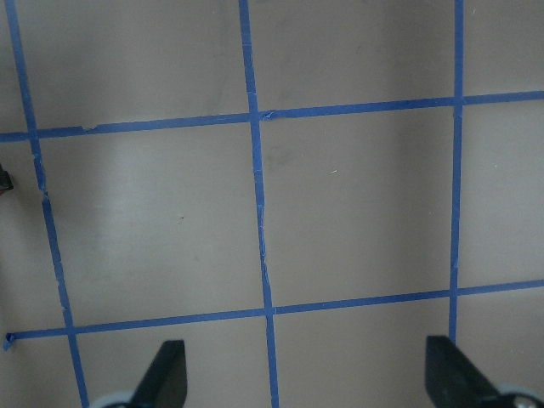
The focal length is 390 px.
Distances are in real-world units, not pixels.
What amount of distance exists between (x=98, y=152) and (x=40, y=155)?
63mm

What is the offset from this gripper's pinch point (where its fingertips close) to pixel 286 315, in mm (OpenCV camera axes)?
(5, 81, 337)

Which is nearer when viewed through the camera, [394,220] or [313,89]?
[313,89]

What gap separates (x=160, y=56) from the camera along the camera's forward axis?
424 millimetres

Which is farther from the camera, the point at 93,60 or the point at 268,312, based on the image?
the point at 268,312

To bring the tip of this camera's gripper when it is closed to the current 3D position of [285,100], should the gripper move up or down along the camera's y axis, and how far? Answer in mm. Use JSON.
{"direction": "up", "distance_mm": 175}

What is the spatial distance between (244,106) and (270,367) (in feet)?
1.081

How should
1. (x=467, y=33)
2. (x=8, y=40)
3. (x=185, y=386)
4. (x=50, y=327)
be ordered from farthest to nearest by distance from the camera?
(x=50, y=327), (x=467, y=33), (x=8, y=40), (x=185, y=386)

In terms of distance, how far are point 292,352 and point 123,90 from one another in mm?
375

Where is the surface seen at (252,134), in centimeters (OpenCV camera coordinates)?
(-2.3, -8.0, 44.8)

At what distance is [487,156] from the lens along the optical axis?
47.1 centimetres

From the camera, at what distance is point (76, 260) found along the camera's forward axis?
0.463m

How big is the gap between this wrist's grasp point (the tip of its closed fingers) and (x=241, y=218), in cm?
31.4

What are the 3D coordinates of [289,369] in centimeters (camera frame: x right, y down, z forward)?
(2.1, 21.3, 51.3)

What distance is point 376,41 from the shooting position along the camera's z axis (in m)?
0.436

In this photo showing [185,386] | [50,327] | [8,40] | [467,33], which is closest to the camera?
[185,386]

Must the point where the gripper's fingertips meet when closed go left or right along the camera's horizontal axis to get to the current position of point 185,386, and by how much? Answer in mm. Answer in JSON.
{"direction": "left", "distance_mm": 45}

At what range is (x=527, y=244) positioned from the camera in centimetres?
49.8

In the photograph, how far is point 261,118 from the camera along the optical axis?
445 mm

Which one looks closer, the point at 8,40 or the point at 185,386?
the point at 185,386

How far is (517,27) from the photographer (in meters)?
0.441

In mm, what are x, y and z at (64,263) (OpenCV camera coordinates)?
(-246, 69, 463)

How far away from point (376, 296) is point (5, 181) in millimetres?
453

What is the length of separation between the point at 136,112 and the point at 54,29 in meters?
0.116

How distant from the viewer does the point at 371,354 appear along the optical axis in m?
0.516

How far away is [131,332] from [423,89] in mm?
454

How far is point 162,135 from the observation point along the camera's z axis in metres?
0.442
